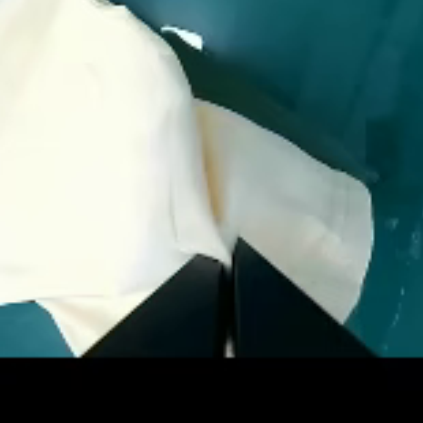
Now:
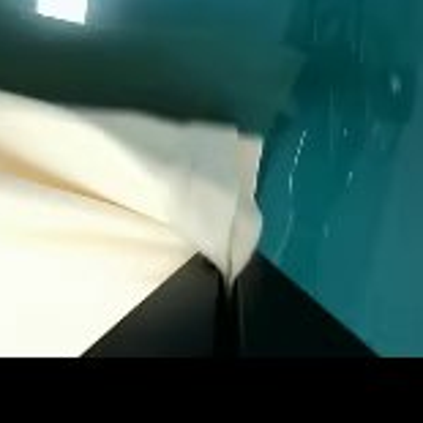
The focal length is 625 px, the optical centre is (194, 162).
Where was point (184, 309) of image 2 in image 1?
on the gripper
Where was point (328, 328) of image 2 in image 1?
on the gripper
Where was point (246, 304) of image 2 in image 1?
on the gripper
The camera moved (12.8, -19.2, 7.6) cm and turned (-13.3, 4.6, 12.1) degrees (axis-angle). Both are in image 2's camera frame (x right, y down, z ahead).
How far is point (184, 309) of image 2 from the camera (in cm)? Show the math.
In image 1: it moves with the camera, so can't triangulate
Estimated depth ~ 12.2 cm
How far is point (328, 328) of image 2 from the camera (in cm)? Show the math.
In image 1: it moves with the camera, so can't triangulate
Estimated depth ~ 11.3 cm
